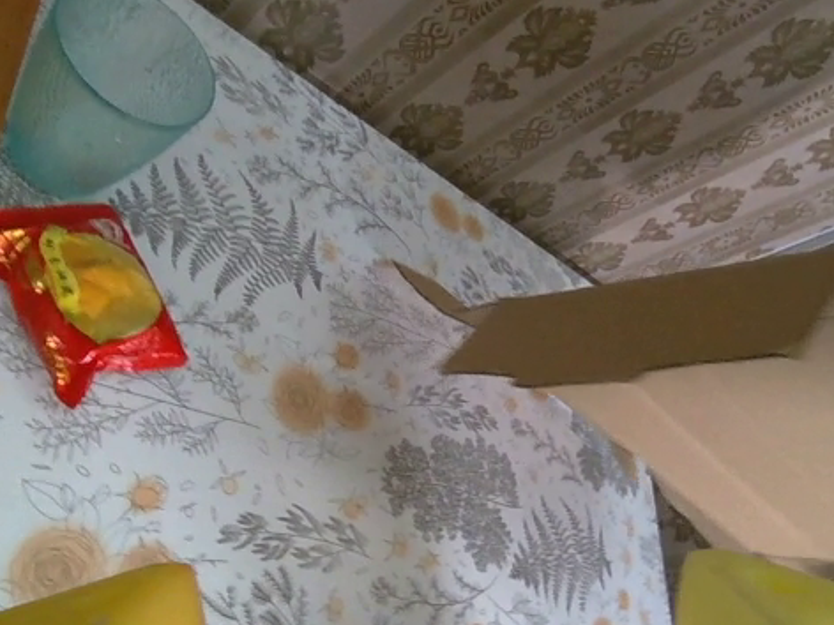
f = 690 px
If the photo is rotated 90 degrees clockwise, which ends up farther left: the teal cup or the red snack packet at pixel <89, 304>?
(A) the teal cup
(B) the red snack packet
(B)
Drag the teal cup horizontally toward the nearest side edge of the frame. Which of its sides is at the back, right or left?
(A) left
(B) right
(B)
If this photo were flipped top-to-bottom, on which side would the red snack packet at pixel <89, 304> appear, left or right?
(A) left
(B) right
(A)
